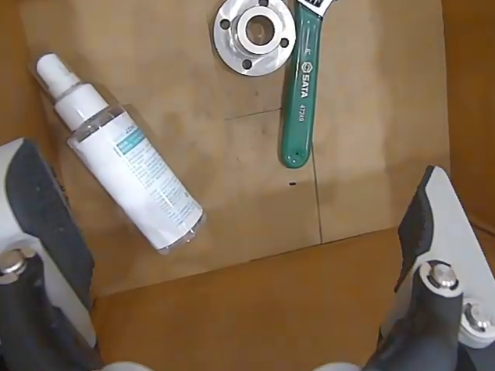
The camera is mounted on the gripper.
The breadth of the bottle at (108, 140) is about 3.4 cm.
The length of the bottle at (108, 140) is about 13.1 cm.
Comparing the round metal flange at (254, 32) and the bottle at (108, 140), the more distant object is the round metal flange.
